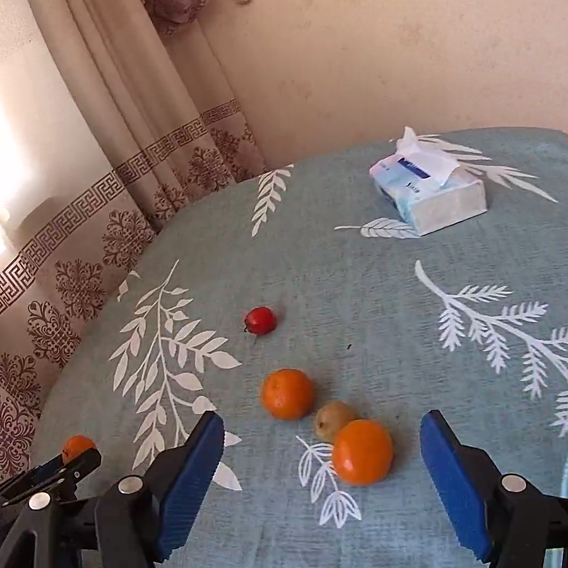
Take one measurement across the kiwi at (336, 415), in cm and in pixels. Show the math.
Actual span: about 2.9 cm
Endpoints: (315, 433), (349, 405)
Span in the image = sqrt((349 - 315)^2 + (433 - 405)^2) = 44 px
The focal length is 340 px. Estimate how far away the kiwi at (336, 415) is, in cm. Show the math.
Depth = focal length * actual span / span in the image = 340 * 2.9 / 44 = 22.4 cm
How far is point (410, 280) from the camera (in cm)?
30.3
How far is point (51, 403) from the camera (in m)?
0.340
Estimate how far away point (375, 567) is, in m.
0.160
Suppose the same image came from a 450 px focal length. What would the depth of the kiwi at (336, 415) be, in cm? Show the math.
Depth = focal length * actual span / span in the image = 450 * 2.9 / 44 = 29.7 cm
